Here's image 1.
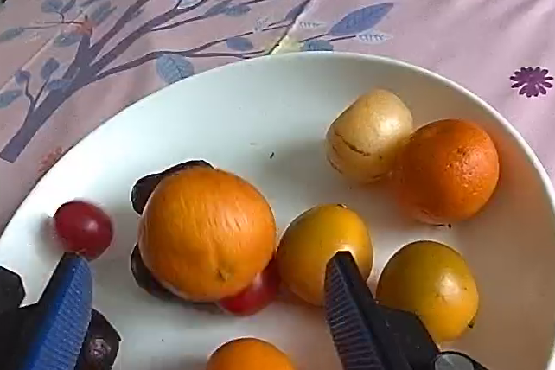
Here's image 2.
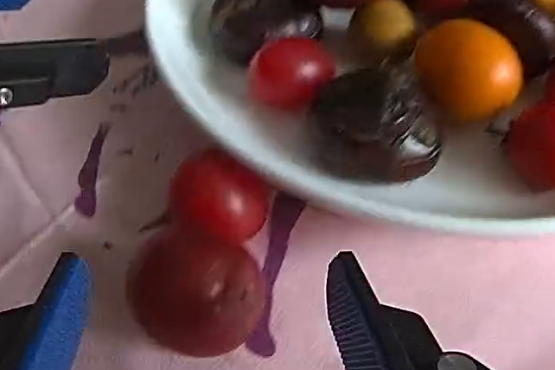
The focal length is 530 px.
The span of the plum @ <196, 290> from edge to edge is 4 centimetres.
